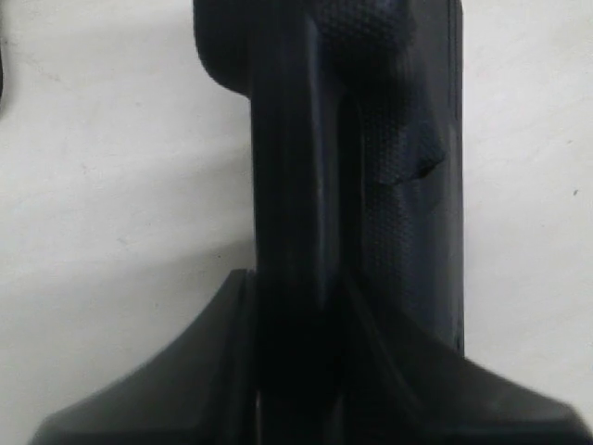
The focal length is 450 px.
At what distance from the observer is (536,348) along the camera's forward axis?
0.333m

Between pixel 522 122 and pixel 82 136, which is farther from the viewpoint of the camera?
pixel 522 122

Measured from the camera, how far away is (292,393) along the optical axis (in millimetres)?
107

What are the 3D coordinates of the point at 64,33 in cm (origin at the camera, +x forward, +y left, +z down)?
(28.4, 14.2, -10.3)

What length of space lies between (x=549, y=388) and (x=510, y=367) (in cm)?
3.5

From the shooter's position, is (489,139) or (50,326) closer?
(50,326)

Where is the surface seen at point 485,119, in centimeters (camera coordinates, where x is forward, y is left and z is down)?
(32.6, -13.5, -5.9)

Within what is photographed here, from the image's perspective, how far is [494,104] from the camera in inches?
12.85

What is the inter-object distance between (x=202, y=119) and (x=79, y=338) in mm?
158

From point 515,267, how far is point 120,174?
0.279 metres

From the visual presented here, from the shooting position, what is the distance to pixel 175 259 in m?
0.294

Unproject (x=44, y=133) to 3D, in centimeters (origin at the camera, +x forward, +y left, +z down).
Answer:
(28.3, 15.3, -4.2)

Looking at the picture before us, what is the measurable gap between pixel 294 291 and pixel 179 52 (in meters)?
0.233

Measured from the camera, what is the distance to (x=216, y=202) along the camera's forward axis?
29.7 centimetres

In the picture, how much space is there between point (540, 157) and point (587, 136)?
40 mm

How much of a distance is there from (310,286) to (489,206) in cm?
26.1

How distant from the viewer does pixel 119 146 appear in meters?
0.288

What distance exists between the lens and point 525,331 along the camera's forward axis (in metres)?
0.332

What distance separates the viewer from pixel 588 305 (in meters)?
0.338

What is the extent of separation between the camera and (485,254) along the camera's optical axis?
32.7cm

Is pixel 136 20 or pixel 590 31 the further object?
pixel 590 31
